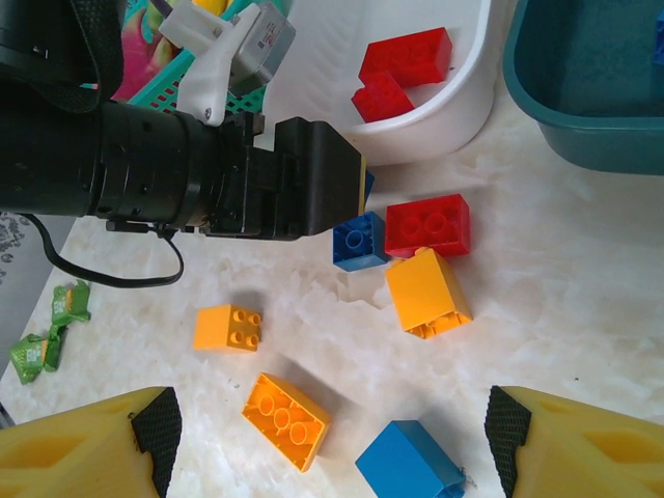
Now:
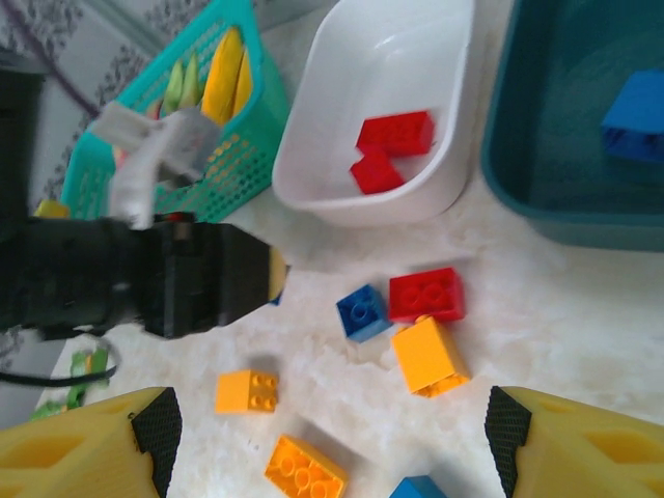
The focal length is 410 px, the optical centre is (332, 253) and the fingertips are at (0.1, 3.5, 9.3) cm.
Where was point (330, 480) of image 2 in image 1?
[311, 422]
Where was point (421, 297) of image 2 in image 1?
[422, 227]
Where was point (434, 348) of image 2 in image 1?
[433, 284]
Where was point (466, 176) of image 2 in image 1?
[489, 108]
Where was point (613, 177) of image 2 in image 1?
[660, 92]
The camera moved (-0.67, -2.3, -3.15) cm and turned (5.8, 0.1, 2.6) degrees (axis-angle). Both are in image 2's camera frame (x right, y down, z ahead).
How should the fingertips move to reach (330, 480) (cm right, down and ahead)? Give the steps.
Same point in image 1: (311, 422)
Lens distortion: small
Without the rotation = (311, 422) rotated by (-5.8, -0.1, -2.6) degrees = (318, 474)
Shift in x = 318 - 330 = -12 px
Pixels from centre = 318 - 332 = -14 px
Depth = (focal length * move right - pixels from centre * move ahead) / shift = (410 * (-0.67) - (-14) * (-3.15)) / (-12) = (-274.7 - 44.1) / (-12) = -318.8 / (-12) = 26.6 cm
Right of the camera: about -0.1 cm
Down from the camera: about 14.9 cm
From the fingertips = (right, down, depth) - fingertips = (-0.1, 14.9, 26.6) - (0.1, 3.5, 9.3) = (-0.2, 11.4, 17.3) cm
Would closing now pinch that exact spot? no
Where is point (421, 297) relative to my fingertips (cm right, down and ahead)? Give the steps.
Same point in image 1: (422, 227)
Lens distortion: small
Without the rotation = (422, 227) rotated by (-5.8, -0.1, -2.6) degrees = (421, 265)
Shift in y = 265 - 297 = -32 px
Pixels from centre = 265 - 253 = 12 px
Depth = (focal length * move down - pixels from centre * move ahead) / shift = (410 * (-2.3) - 12 * (-3.15)) / (-32) = (-943 - (-37.8)) / (-32) = -905.2 / (-32) = 28.3 cm
Right of the camera = (x - centre x) * depth / focal length = (421 - 332) * 28.3 / 410 = 6.1 cm
Down from the camera = (y - centre y) * depth / focal length = (297 - 253) * 28.3 / 410 = 3.0 cm
From the fingertips = (right, down, depth) - fingertips = (6.1, 3.0, 28.3) - (0.1, 3.5, 9.3) = (6.0, -0.5, 19.0) cm
Would closing now pinch that exact spot? no
